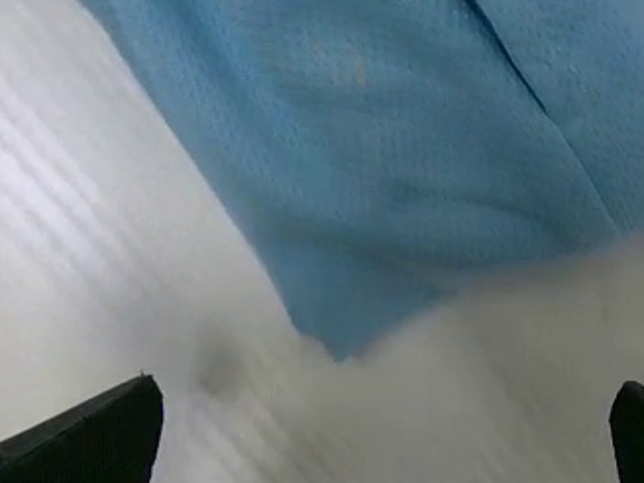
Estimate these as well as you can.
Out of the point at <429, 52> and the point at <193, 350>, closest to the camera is the point at <429, 52>.
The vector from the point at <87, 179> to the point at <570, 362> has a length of 10.5 cm.
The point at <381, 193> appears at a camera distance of 14.7 cm.
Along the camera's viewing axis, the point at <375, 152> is 14.5 cm out.
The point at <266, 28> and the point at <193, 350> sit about 6.7 cm from each other.
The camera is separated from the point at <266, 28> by 14.2 cm.
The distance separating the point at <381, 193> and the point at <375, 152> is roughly 0.8 cm.
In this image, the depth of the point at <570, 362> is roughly 15.7 cm.
